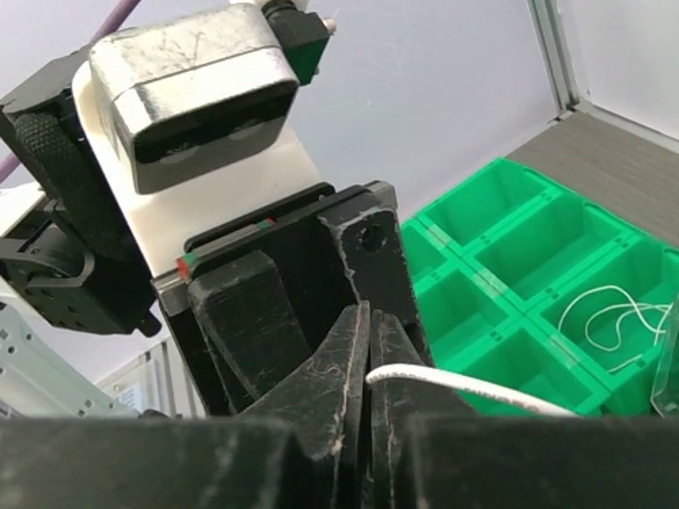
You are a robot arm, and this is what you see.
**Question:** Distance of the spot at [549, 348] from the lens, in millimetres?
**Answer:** Its depth is about 522 millimetres.

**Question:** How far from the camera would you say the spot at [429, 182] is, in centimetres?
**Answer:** I'd estimate 96.7 centimetres.

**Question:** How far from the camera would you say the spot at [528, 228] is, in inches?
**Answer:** That's 26.2 inches.

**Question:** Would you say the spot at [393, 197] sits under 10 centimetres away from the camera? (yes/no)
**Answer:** No.

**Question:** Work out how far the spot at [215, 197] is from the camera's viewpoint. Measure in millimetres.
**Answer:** Close to 193 millimetres.

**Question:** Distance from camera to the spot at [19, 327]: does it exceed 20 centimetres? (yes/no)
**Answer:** Yes.

